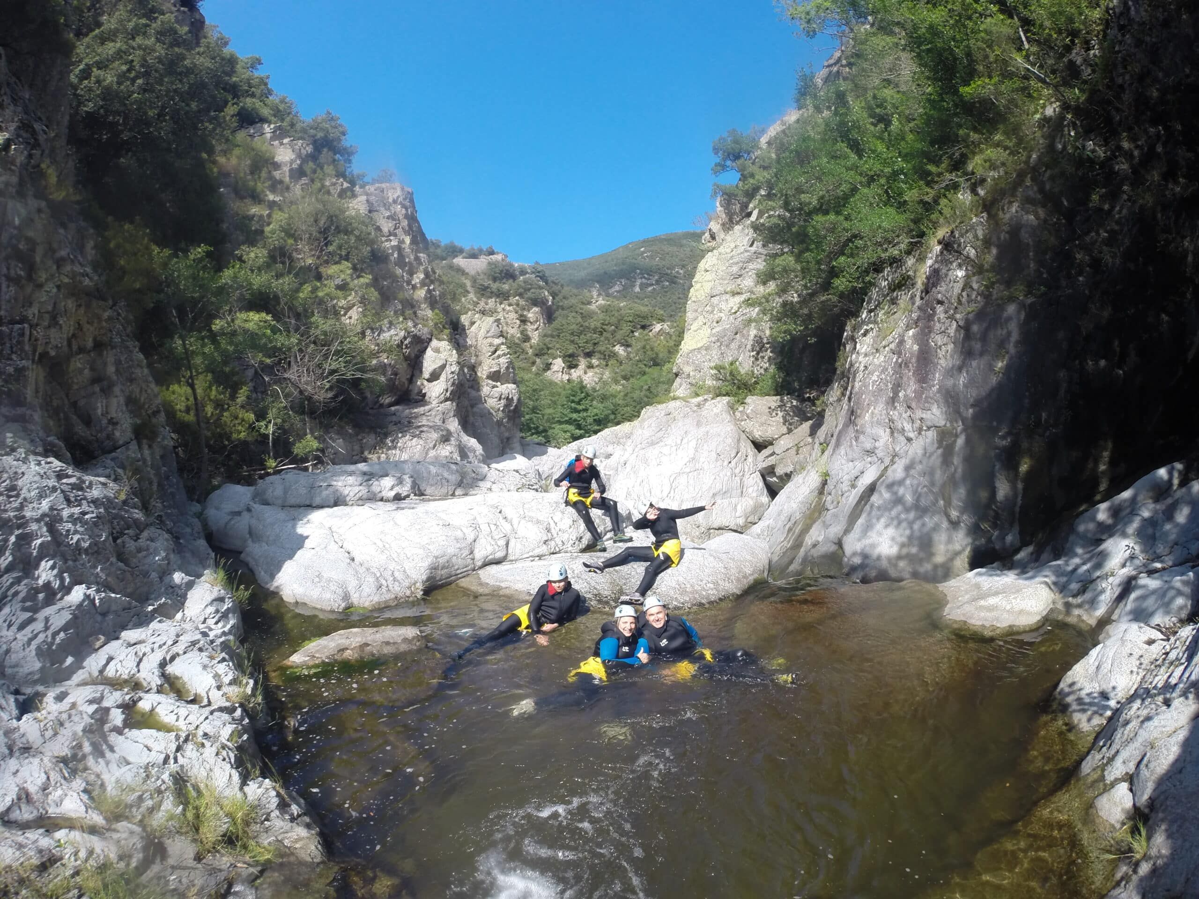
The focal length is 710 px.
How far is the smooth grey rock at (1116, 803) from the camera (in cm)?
441.0
